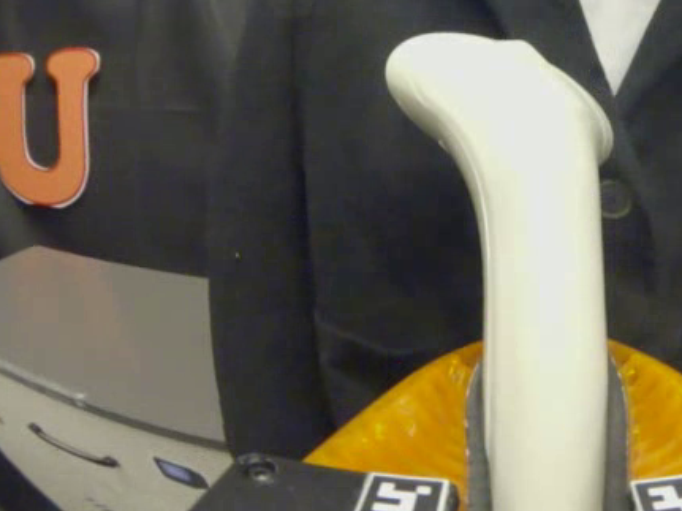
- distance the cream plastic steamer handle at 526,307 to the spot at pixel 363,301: 5.9 inches.
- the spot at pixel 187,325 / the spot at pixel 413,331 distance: 14.0 inches.
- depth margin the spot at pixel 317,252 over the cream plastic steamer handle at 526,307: 5.8 inches.
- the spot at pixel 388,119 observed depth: 9.0 inches.
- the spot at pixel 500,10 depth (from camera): 8.1 inches.
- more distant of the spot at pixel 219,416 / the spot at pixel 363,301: The spot at pixel 219,416.
